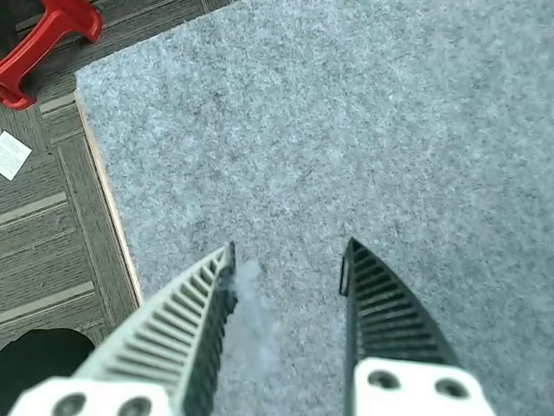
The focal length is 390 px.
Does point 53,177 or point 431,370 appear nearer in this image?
point 431,370

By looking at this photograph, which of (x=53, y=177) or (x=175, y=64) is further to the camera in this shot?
(x=53, y=177)

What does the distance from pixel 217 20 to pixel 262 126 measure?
0.07m

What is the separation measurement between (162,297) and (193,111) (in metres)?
0.17

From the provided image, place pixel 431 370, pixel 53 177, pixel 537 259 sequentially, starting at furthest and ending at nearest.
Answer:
pixel 53 177 > pixel 537 259 > pixel 431 370

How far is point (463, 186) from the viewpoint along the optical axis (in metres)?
0.24

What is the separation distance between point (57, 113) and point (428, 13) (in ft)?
3.47

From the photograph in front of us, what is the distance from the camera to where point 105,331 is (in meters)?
1.08

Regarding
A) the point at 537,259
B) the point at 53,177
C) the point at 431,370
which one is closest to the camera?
the point at 431,370

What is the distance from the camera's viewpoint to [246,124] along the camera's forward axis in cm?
25.0

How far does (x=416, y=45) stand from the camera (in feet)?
0.81

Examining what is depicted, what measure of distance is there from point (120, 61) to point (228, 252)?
0.18 meters

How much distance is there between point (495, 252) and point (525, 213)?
1.17 inches

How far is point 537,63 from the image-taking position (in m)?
0.24

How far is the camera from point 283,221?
249 millimetres

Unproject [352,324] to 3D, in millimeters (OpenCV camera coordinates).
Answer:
(20, 29, 95)

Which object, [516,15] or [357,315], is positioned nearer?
[357,315]

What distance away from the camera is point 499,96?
0.24 metres

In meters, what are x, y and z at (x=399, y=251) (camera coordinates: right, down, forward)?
(0.081, 0.029, 0.246)

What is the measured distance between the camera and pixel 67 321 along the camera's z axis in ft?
3.54

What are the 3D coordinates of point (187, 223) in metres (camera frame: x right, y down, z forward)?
(-0.052, 0.011, 0.251)

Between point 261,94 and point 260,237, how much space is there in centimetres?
9.0

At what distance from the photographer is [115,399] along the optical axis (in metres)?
0.07
